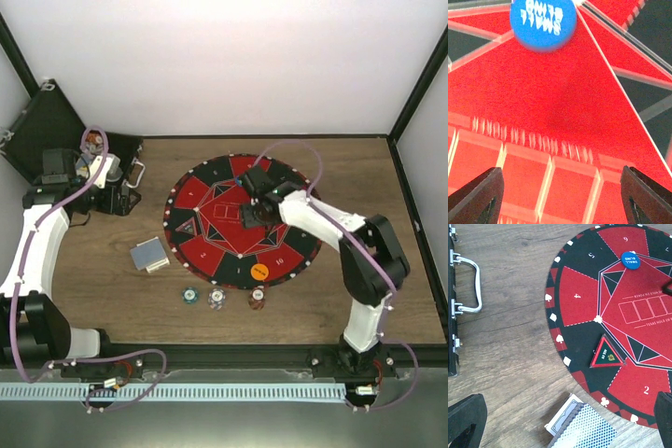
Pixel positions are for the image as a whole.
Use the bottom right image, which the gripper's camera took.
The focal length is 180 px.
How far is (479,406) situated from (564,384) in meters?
0.225

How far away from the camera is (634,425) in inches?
11.96

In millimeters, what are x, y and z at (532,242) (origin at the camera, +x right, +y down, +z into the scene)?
(-58, -197, 389)

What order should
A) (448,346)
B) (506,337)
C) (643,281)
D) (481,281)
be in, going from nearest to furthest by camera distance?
(448,346) < (506,337) < (481,281) < (643,281)

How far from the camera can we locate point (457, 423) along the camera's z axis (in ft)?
0.238

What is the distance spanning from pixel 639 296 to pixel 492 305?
11.86 inches

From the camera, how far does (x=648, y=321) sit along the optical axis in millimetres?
375

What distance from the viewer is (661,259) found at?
442 mm

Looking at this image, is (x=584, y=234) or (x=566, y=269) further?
(x=584, y=234)

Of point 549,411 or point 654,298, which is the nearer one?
point 549,411

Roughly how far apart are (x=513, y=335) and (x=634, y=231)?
1.318ft

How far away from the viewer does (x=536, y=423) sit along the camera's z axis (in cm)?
27.9

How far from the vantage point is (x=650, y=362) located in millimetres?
345

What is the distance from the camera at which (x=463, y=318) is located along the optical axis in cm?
31.2

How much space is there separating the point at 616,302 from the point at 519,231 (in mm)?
254

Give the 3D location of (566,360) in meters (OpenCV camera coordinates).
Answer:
(0.011, 0.042, 0.317)

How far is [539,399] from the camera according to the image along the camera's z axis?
291mm

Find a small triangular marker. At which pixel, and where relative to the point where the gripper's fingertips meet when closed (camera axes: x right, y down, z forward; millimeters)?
(606, 355), offset (79, 0, 235)

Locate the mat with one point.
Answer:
(637, 382)
